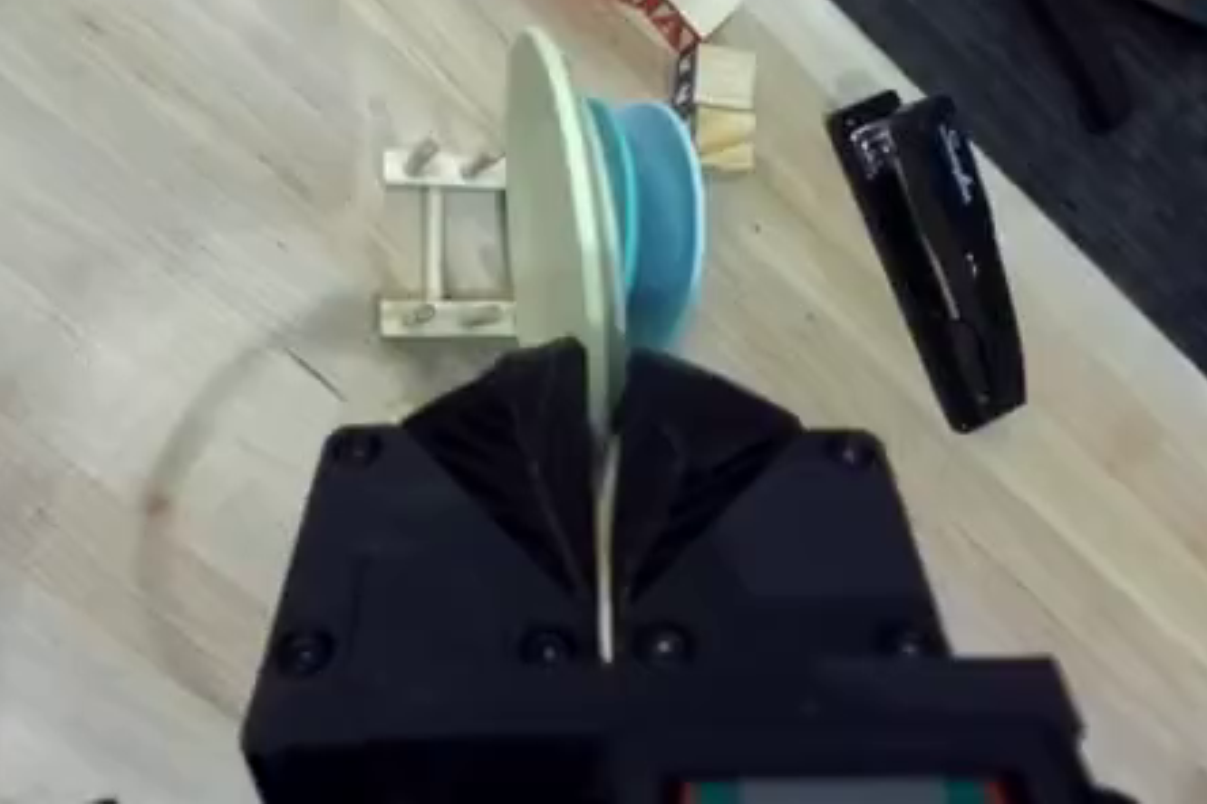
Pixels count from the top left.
Edge to edge, the black stapler spans 6.2 cm.
From the camera's viewpoint, the farther of the worktop and the black stapler is the black stapler.
The longest visible dimension of the black stapler is 17.5 cm.
